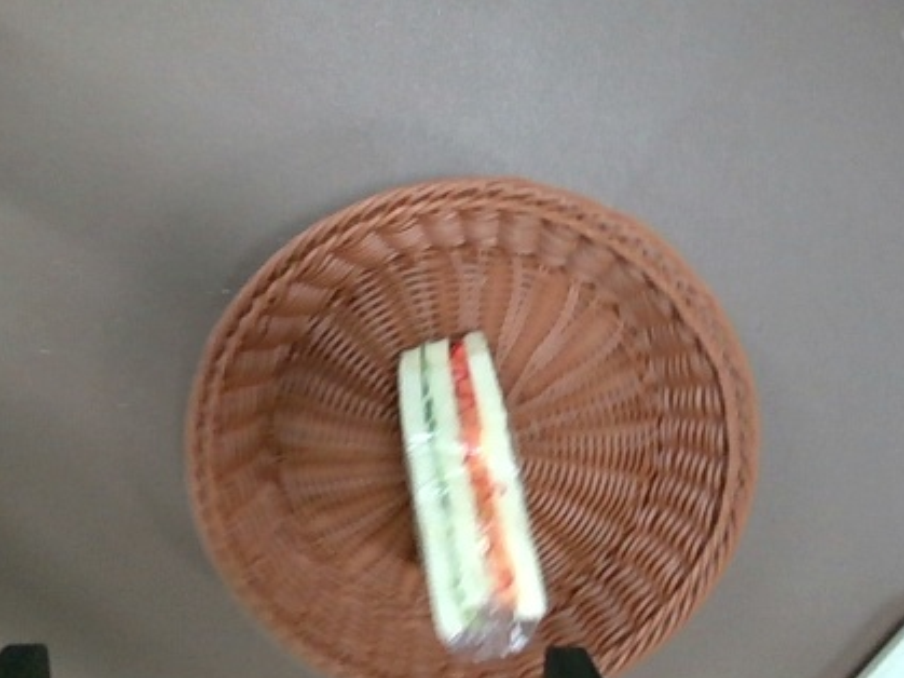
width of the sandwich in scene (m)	0.05
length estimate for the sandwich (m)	0.16
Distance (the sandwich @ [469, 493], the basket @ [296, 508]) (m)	0.13
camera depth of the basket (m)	0.49
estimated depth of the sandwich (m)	0.40
